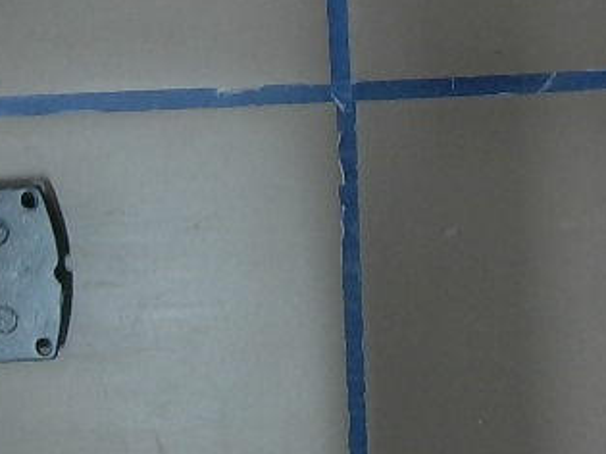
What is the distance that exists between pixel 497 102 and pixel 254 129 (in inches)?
4.84

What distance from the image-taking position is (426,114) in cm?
44.6

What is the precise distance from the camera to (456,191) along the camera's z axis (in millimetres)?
454

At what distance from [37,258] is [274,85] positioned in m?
0.15

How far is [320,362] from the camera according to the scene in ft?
1.55

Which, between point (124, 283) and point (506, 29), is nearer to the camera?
point (506, 29)

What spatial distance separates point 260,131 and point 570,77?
158 mm

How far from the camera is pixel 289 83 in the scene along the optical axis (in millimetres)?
444

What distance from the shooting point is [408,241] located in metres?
0.46

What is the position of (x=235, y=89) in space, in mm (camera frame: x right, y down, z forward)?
(-33, -69, 445)

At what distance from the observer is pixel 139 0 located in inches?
17.19

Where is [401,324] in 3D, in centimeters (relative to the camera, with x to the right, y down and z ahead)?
(5.2, 5.1, 46.9)

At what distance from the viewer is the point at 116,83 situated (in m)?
0.45

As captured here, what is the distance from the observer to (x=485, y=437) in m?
0.48

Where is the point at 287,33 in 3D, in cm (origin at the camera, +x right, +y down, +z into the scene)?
(-0.8, -9.6, 43.9)

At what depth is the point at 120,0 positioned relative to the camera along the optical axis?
1.433 feet

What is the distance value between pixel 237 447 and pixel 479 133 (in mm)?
210

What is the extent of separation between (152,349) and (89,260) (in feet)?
0.19

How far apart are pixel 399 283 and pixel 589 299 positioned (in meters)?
0.10

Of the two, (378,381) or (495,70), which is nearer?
(495,70)

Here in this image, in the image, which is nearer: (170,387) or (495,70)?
(495,70)
